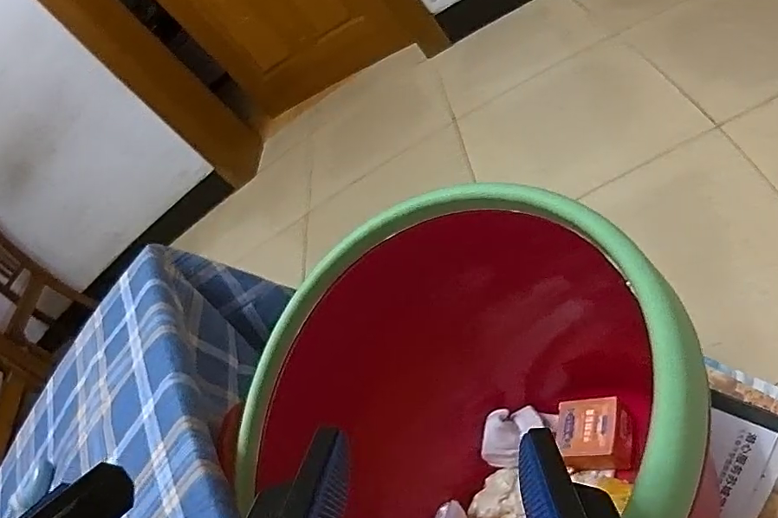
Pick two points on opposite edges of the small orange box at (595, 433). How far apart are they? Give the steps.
Actual span: about 5.2 cm
Edge pixels: (595, 398), (595, 469)
Span in pixels = 469 - 398 = 71 px
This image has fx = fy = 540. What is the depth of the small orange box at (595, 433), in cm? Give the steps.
Depth = focal length * actual span / span in pixels = 540 * 5.2 / 71 = 39.5 cm
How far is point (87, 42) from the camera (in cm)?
140.1
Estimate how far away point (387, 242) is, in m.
0.297
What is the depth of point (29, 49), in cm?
134.5
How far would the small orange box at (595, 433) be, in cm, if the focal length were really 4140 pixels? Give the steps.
Depth = focal length * actual span / span in pixels = 4140 * 5.2 / 71 = 303.2 cm
